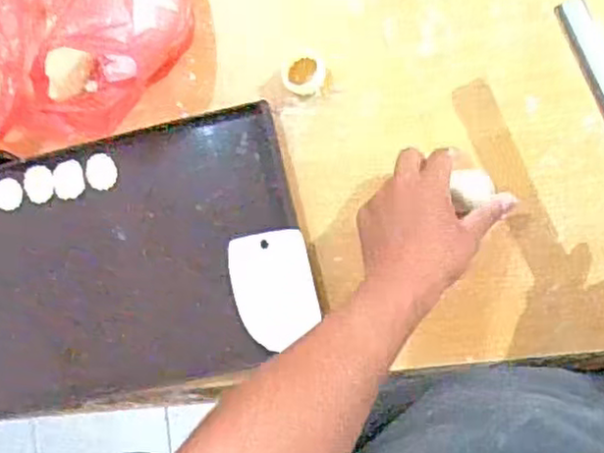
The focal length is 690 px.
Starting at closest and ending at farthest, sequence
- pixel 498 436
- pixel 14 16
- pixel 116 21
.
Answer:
pixel 498 436, pixel 116 21, pixel 14 16

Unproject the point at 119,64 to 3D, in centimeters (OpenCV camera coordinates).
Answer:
(-16.3, -14.5, 62.2)

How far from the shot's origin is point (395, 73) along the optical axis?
0.645 m

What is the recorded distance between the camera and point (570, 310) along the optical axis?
607 millimetres

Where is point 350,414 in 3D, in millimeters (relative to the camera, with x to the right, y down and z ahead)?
(30, 119, 435)

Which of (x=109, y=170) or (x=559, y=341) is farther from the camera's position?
(x=109, y=170)

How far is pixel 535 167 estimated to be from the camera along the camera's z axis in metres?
0.619

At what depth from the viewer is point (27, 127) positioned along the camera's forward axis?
0.685 metres

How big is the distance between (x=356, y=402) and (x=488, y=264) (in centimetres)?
23.6

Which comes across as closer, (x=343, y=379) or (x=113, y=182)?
(x=343, y=379)

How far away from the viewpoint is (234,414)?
38.8cm

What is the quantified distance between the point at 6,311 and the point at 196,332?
0.204m

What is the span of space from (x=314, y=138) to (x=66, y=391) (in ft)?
1.185

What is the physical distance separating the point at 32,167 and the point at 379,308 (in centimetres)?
40.0

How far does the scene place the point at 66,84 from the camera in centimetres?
67.5

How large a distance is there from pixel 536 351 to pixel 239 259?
28.5 cm

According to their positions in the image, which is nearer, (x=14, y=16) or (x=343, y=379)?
(x=343, y=379)

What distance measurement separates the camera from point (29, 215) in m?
0.710

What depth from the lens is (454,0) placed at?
2.073 feet

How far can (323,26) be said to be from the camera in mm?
655

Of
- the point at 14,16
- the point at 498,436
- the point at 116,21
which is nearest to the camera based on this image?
the point at 498,436

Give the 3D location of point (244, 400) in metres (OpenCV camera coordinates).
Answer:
(-0.033, 0.099, 0.395)

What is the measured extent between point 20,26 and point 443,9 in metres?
0.396
